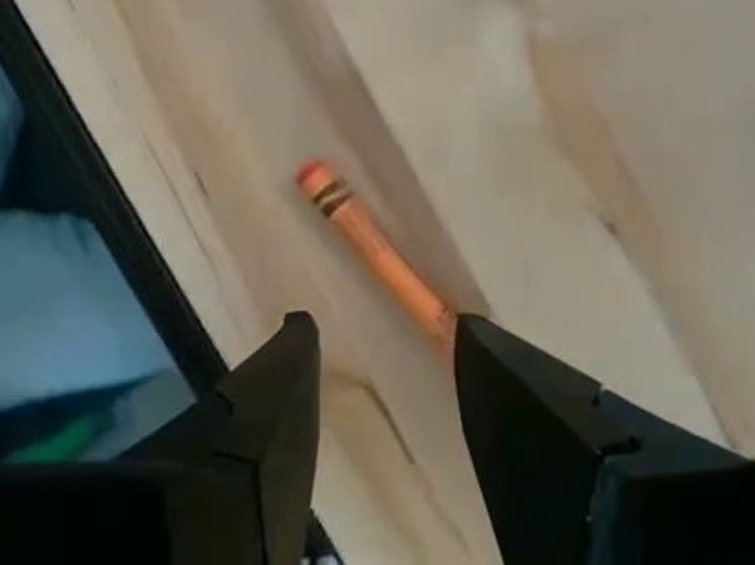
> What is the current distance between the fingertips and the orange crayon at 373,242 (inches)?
2.0
